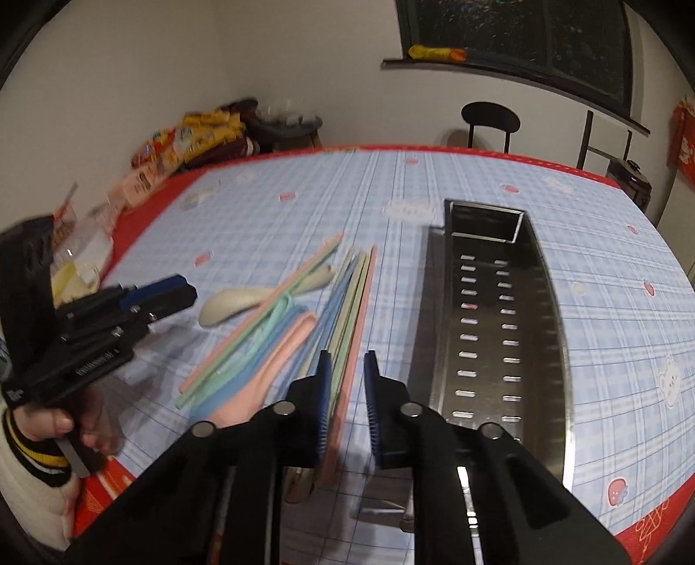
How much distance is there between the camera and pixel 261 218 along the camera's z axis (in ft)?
1.187

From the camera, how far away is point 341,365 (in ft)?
0.638

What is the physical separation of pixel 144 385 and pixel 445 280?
29.4 centimetres

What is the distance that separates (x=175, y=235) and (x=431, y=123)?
1153 mm

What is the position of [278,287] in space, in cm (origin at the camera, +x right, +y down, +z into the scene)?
(-6.7, -0.2, 26.1)

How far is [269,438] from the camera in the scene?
0.064 meters

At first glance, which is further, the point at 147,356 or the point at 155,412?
the point at 147,356

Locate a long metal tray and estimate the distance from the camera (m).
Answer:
(491,330), 0.197 m

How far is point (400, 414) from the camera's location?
0.253 ft

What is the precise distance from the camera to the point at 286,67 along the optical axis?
0.904 meters

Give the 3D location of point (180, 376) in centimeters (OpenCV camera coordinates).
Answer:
(-15.4, 8.1, 20.6)

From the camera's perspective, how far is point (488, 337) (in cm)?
19.3

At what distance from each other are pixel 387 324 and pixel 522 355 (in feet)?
0.386

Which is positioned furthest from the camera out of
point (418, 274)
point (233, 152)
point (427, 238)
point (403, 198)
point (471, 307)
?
point (233, 152)

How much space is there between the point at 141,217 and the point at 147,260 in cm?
25.9

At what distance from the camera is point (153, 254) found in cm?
35.7

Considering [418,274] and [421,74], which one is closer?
[418,274]

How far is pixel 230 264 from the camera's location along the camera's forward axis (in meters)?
0.301
